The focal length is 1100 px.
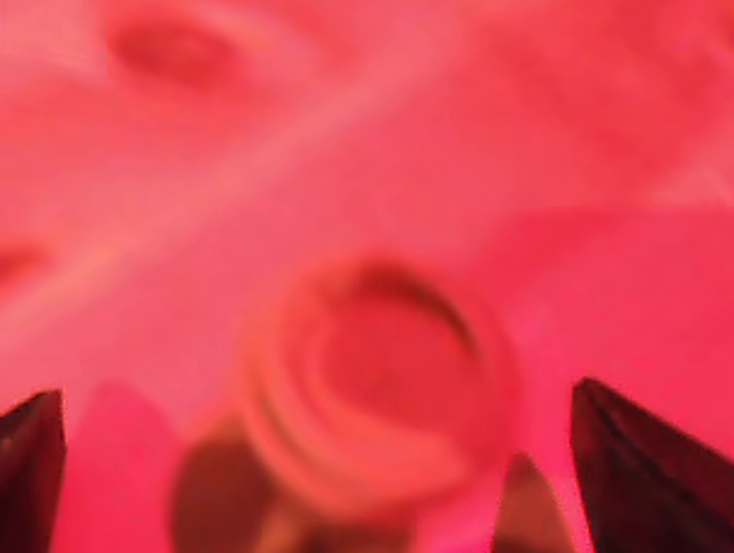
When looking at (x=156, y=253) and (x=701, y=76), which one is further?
(x=701, y=76)

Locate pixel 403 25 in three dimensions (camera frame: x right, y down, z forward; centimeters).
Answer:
(0.6, -4.3, 18.9)

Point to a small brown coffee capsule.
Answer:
(371, 386)

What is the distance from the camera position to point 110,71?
0.17m

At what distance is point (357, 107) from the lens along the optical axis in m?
0.18

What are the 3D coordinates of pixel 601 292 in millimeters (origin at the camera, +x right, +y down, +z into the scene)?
(34, 2, 164)

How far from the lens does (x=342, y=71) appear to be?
181 mm

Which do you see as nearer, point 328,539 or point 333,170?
point 328,539

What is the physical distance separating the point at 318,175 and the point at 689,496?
8.1 centimetres

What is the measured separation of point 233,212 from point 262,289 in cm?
1.4

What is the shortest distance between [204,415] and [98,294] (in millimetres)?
23

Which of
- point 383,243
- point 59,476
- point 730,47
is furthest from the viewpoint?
point 730,47

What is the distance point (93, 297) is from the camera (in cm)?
15.1

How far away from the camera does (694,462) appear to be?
11.2 cm

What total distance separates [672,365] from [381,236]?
0.143 ft

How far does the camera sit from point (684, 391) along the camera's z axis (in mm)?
157

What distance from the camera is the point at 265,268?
15.8 centimetres

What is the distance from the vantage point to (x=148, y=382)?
0.15 metres
